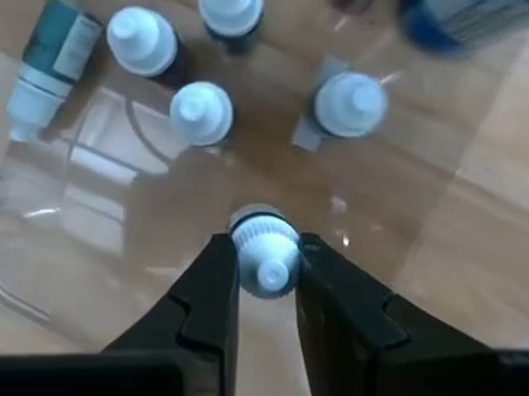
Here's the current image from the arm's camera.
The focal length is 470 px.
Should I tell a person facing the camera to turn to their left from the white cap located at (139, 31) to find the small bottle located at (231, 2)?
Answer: yes
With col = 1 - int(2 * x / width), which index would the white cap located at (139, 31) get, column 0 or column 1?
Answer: column 1
